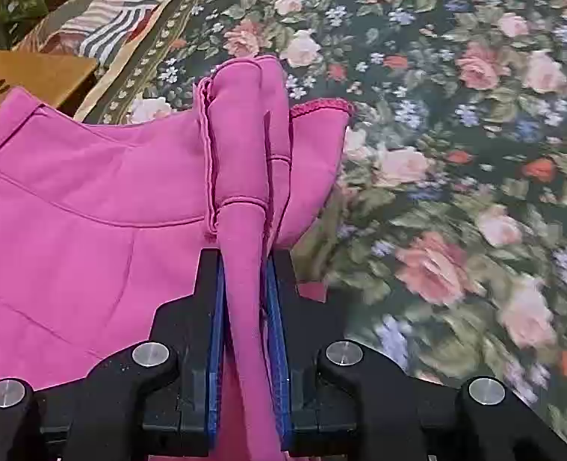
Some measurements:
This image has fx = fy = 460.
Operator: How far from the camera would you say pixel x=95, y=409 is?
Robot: 6.6 centimetres
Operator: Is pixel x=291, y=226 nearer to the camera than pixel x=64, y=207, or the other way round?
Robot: Pixel x=291, y=226
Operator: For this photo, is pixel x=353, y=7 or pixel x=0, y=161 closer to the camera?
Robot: Pixel x=0, y=161
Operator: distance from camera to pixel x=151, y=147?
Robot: 16.5 centimetres
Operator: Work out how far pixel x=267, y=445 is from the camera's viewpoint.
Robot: 10.2 centimetres
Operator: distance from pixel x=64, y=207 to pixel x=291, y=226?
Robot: 8.8 centimetres
